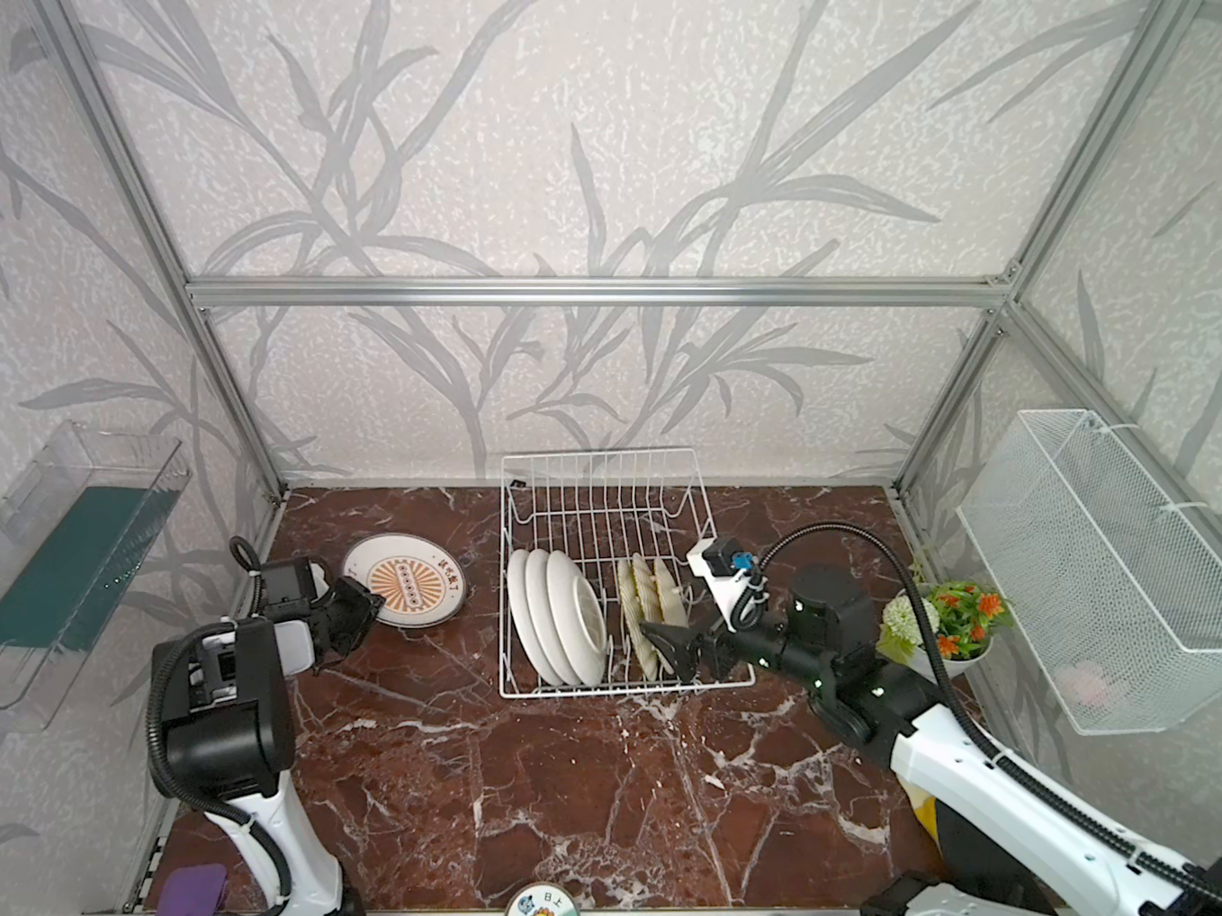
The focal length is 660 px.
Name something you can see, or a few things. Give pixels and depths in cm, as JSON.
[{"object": "purple pink brush", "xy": [193, 893], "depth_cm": 79.9}]
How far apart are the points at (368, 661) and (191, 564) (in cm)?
31.5
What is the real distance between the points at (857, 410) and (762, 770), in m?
0.653
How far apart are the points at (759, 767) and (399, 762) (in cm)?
49.0
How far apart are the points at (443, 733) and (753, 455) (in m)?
0.755
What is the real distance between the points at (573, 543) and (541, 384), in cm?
27.5
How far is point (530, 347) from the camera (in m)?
1.065
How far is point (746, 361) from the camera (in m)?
1.080
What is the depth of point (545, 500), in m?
1.172
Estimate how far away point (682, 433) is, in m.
1.205
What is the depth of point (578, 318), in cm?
102.8
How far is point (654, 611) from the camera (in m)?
0.879
